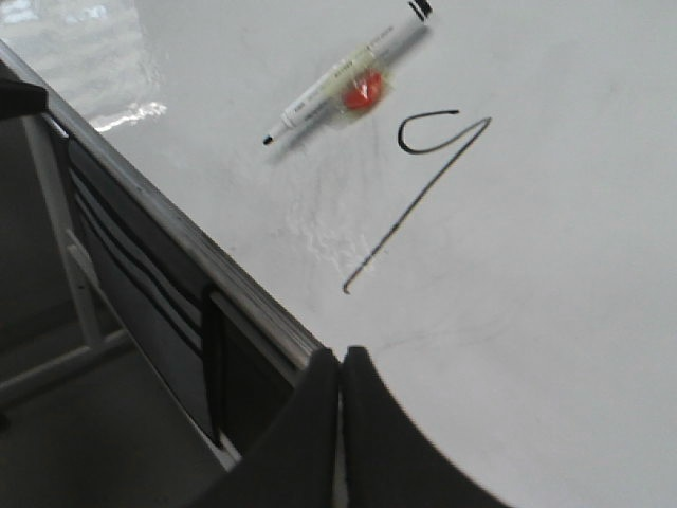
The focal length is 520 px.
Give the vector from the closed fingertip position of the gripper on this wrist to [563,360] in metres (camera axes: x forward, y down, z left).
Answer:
(0.130, 0.024, -0.104)

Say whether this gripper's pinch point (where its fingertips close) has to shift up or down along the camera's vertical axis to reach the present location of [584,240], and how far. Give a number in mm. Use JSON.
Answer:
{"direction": "up", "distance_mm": 33}

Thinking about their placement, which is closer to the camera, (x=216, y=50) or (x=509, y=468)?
(x=509, y=468)

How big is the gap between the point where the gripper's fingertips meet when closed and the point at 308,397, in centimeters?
3.0

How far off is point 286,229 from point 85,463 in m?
1.040

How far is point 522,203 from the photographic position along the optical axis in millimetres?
276

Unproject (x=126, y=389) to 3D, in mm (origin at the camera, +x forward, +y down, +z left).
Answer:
(1263, 356, 524)

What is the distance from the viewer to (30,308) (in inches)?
49.69

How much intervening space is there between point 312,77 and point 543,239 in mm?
205

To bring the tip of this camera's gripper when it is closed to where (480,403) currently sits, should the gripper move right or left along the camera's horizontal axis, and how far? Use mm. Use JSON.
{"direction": "right", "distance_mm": 69}

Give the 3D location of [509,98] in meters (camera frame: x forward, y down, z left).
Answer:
(0.295, -0.081, -0.094)

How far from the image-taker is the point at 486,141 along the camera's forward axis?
29.5cm

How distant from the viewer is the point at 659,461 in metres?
0.220

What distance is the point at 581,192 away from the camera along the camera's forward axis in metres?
0.262

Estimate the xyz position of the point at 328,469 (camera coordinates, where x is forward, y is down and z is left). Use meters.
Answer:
(0.069, 0.030, 0.002)

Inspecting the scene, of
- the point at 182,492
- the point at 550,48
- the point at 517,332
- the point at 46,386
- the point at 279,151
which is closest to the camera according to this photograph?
the point at 517,332

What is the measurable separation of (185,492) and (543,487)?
1023 mm

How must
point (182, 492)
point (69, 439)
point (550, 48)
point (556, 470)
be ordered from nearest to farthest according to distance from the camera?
point (556, 470)
point (550, 48)
point (182, 492)
point (69, 439)

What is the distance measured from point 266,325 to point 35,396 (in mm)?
1167

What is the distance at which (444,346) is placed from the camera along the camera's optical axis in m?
0.278

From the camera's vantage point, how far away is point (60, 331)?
4.488 ft

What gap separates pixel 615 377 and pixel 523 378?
40 millimetres

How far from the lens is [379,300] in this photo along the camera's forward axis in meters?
0.304

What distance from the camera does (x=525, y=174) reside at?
279mm

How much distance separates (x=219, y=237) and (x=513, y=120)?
21.6 cm

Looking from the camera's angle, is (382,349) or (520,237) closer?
(520,237)

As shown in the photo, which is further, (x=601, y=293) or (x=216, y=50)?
(x=216, y=50)
